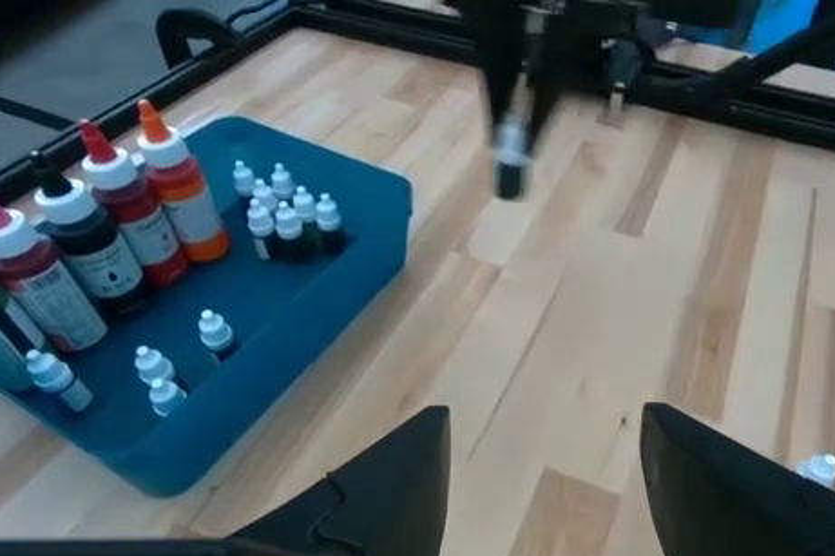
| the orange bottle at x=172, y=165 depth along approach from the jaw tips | 0.305m |
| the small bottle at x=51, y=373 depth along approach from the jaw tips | 0.205m |
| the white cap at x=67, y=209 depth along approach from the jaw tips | 0.248m |
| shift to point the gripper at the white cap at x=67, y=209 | 0.263m left, 0.006m up |
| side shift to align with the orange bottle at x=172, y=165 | 0.227m left |
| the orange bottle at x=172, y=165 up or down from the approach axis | up |
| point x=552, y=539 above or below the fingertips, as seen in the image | below |
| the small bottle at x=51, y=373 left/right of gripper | left |
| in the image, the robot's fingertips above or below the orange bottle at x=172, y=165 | below |
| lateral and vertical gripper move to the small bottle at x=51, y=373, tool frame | 0.264m left, 0.080m down |
